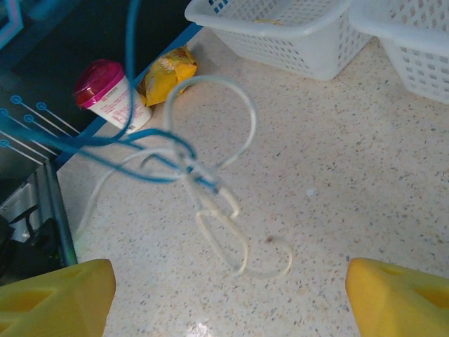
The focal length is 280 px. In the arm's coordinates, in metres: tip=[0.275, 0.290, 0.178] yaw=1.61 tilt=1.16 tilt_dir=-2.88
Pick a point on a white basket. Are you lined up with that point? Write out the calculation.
White basket: pixel (316, 42)
Going straight down, the gripper lands at: (325, 330)
Gap right in the picture ≈ 0.059 m, after correcting for the viewing angle (in raw pixels, the point is left of the landing spot)
Gap up in the picture ≈ 0.230 m
Picture right, in the arm's axes = (cos(yaw), sin(yaw)) = (cos(1.61), sin(1.61)) = (-0.039, 0.999)
Picture up, in the arm's axes = (-sin(yaw), cos(yaw)) = (-0.999, -0.039)
Move = gap right × picture right + gap up × picture up = 0.059 × (-0.039, 0.999) + 0.230 × (-0.999, -0.039) = (-0.232, 0.050) m
New position = tip + move = (0.275, 0.290) + (-0.232, 0.050) = (0.043, 0.340) m
Length of the move = √((-0.232)² + 0.050²) = 0.237 m
Lined up (within 0.02 m)? 0.237 ≥ 0.02, so no
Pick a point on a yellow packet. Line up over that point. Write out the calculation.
Yellow packet: pixel (175, 67)
Going straight down, the gripper lands at: (325, 330)
Gap right in the picture ≈ -0.152 m
Gap up in the picture ≈ 0.389 m
Picture right, in the arm's axes = (cos(yaw), sin(yaw)) = (cos(1.61), sin(1.61)) = (-0.039, 0.999)
Picture up, in the arm's axes = (-sin(yaw), cos(yaw)) = (-0.999, -0.039)
Move = gap right × picture right + gap up × picture up = -0.152 × (-0.039, 0.999) + 0.389 × (-0.999, -0.039) = (-0.383, -0.167) m
New position = tip + move = (0.275, 0.290) + (-0.383, -0.167) = (-0.108, 0.123) m
Length of the move = √((-0.383)² + (-0.167)²) = 0.418 m
Lined up before the move (within 0.02 m)? 0.418 ≥ 0.02, so no
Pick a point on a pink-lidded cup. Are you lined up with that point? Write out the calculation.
Pink-lidded cup: pixel (102, 87)
Going straight down, the gripper lands at: (325, 330)
Gap right in the picture ≈ -0.241 m
Gap up in the picture ≈ 0.326 m
Picture right, in the arm's axes = (cos(yaw), sin(yaw)) = (cos(1.61), sin(1.61)) = (-0.039, 0.999)
Picture up, in the arm's axes = (-sin(yaw), cos(yaw)) = (-0.999, -0.039)
Move = gap right × picture right + gap up × picture up = -0.241 × (-0.039, 0.999) + 0.326 × (-0.999, -0.039) = (-0.316, -0.253) m
New position = tip + move = (0.275, 0.290) + (-0.316, -0.253) = (-0.041, 0.037) m
Length of the move = √((-0.316)² + (-0.253)²) = 0.405 m
Lined up (within 0.02 m)? 0.405 ≥ 0.02, so no
